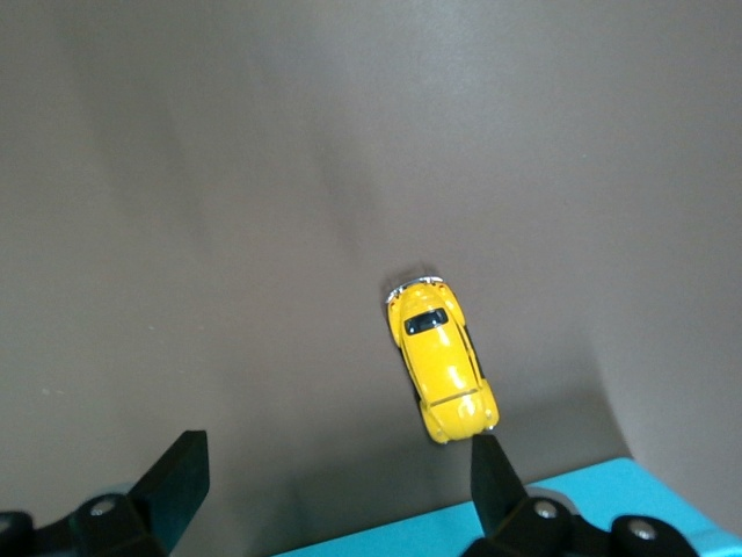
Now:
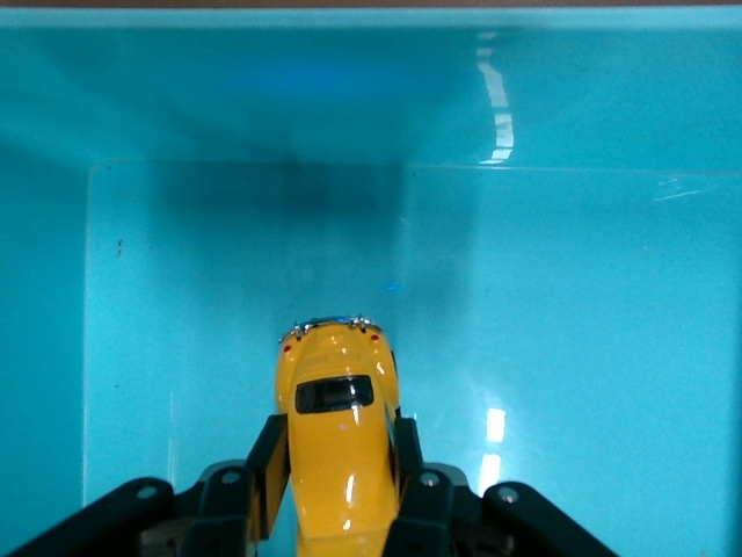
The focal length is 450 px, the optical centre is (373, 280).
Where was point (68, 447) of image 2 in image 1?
out of view
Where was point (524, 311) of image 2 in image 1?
out of view
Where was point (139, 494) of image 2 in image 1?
on the gripper
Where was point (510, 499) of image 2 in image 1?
on the gripper
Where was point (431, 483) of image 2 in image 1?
on the gripper
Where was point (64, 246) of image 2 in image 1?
out of view
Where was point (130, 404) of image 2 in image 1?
out of view
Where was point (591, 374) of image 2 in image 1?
out of view
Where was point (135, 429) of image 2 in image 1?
out of view
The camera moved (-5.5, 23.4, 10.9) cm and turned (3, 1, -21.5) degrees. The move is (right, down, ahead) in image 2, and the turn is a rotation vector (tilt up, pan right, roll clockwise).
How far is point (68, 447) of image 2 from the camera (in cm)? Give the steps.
In image 1: out of view, so can't triangulate
Depth by eye ≈ 19.8 cm
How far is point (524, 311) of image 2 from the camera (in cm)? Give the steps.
In image 1: out of view, so can't triangulate
Depth by eye ≈ 19.2 cm
